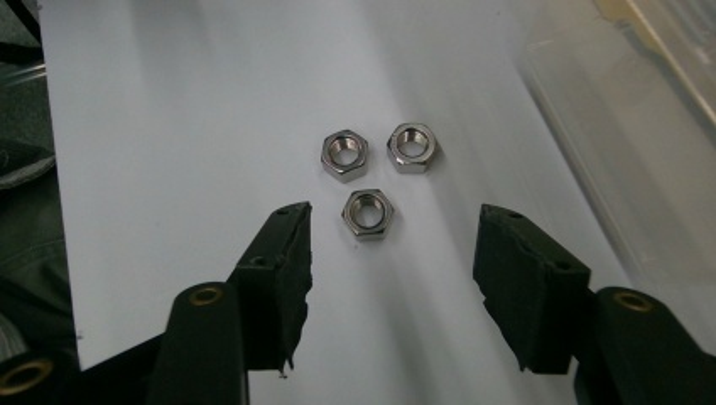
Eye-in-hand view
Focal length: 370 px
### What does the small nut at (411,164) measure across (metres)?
0.022 metres.

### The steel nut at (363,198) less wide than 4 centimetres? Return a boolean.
True

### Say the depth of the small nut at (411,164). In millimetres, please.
169 millimetres.

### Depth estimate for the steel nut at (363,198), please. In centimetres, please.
16.8 centimetres.

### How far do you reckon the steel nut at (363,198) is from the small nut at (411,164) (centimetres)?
2.7 centimetres.

